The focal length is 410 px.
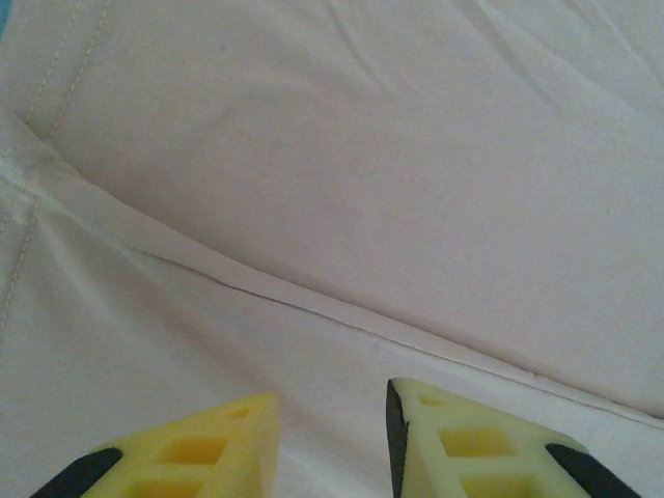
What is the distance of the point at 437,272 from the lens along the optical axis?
0.521 feet

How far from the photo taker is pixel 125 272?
0.127 meters

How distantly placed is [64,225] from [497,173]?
15.2cm

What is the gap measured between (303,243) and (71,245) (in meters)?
0.071

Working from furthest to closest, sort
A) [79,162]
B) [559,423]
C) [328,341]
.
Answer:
[559,423] > [328,341] > [79,162]

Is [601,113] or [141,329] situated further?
[601,113]

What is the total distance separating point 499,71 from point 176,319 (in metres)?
0.147

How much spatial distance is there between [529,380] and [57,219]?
19.4cm

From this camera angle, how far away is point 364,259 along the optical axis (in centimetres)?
14.9

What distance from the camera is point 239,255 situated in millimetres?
136

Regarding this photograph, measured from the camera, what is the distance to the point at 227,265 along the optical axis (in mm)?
135

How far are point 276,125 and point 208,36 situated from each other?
33 mm

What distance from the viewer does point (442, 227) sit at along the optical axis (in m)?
0.157

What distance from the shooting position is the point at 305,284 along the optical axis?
5.68 inches

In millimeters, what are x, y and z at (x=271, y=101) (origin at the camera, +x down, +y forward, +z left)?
(-48, 131, 18)

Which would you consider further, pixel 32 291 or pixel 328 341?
pixel 328 341

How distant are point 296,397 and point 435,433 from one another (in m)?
0.092

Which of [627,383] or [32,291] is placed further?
[627,383]

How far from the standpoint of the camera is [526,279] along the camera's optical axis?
0.172 meters

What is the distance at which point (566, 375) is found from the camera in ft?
0.617

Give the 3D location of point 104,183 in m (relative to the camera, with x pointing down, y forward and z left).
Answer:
(-0.020, 0.121, 0.067)

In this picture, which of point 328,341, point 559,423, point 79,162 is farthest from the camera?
point 559,423

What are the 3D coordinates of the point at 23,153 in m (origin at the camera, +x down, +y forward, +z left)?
(-0.027, 0.114, 0.086)
